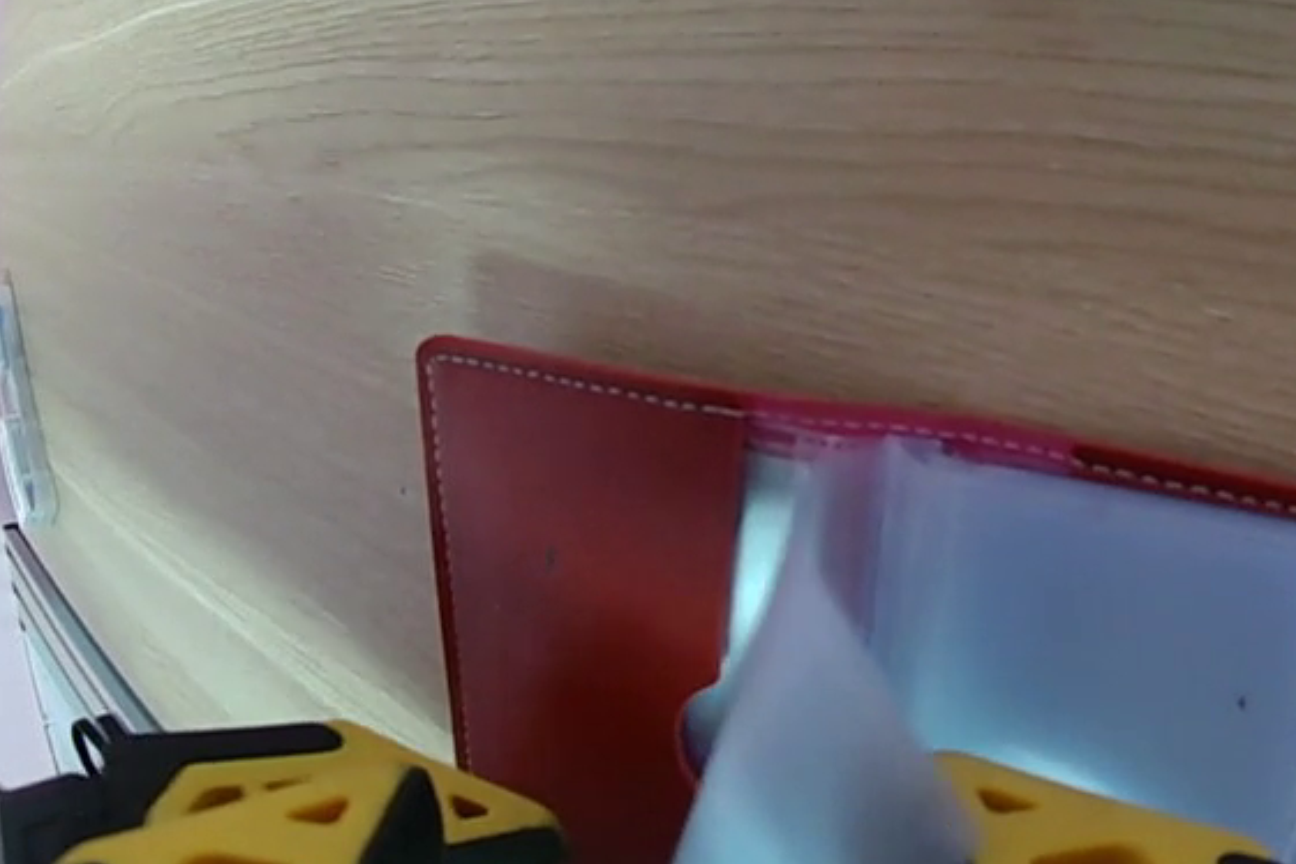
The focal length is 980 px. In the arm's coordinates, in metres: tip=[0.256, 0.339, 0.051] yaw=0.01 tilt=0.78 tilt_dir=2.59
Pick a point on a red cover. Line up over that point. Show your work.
Red cover: pixel (583, 483)
Going straight down, the gripper lands at: (882, 658)
Offset right in the image ≈ -0.047 m
Offset up in the image ≈ 0.018 m
Image right, in the arm's axes = (cos(yaw), sin(yaw)) = (cos(0.01), sin(0.01)) = (1.000, 0.010)
Image up, in the arm's axes = (-sin(yaw), cos(yaw)) = (-0.010, 1.000)
Move = offset right · image right + offset up · image up = -0.047 · (1.000, 0.010) + 0.018 · (-0.010, 1.000) = (-0.047, 0.018) m
Target = tip + move = (0.256, 0.339) + (-0.047, 0.018) = (0.209, 0.357) m
Distance to move = √((-0.047)² + 0.018²) = 0.050 m
Lined up to begin with (within 0.02 m)? 0.050 ≥ 0.02, so no
